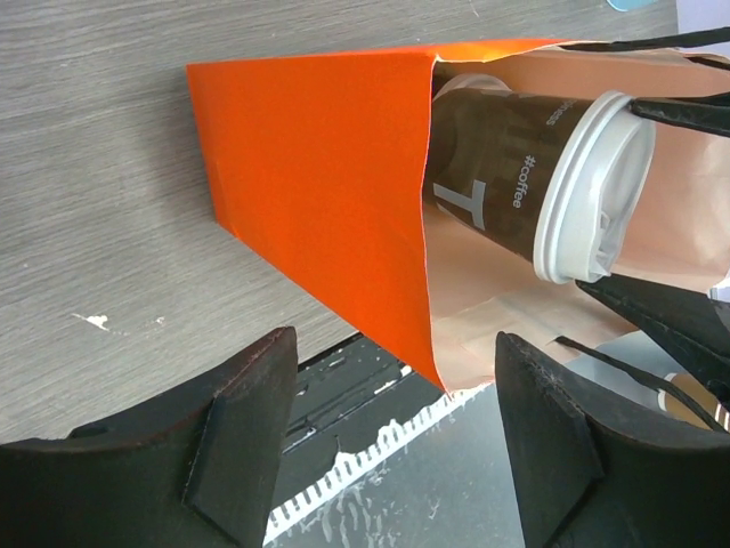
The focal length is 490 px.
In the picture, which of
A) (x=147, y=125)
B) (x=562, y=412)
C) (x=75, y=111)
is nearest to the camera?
(x=562, y=412)

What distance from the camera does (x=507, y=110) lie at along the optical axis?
0.720 feet

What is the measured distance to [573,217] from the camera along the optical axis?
0.634 ft

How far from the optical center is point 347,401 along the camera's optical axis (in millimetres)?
452

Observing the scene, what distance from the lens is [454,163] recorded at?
0.774 ft

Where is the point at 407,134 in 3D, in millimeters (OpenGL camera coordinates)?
(13, 41, -145)

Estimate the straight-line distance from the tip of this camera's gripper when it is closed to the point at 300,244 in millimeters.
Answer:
105

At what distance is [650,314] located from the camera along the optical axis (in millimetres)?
202

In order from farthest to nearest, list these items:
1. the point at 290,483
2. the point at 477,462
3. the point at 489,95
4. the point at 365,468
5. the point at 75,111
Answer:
the point at 477,462 > the point at 365,468 > the point at 290,483 > the point at 75,111 > the point at 489,95

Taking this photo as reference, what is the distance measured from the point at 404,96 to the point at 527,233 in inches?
3.62

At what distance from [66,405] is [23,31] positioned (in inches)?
9.21

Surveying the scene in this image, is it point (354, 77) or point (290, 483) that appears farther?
point (290, 483)

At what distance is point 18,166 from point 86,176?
0.035m

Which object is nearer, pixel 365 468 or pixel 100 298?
pixel 100 298

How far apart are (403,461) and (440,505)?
8.3 centimetres

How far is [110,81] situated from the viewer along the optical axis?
330 mm

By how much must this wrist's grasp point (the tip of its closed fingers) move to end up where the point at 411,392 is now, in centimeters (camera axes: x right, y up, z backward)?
(3.7, -9.8, -33.6)

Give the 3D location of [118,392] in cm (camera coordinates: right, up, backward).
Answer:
(-17.2, -8.3, -35.5)

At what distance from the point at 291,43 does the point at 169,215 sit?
161 millimetres

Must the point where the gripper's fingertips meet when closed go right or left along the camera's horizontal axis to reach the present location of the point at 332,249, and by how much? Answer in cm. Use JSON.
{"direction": "left", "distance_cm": 2.2}

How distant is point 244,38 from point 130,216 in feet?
0.502

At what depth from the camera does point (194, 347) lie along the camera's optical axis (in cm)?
37.8

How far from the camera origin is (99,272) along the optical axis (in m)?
0.341

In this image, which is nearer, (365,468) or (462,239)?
(462,239)

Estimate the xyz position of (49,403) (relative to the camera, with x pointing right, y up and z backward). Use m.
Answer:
(-0.206, -0.085, -0.336)

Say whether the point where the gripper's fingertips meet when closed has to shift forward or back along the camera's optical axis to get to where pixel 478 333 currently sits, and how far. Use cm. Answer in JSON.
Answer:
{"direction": "forward", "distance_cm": 6.8}

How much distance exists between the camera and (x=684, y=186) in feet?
0.753
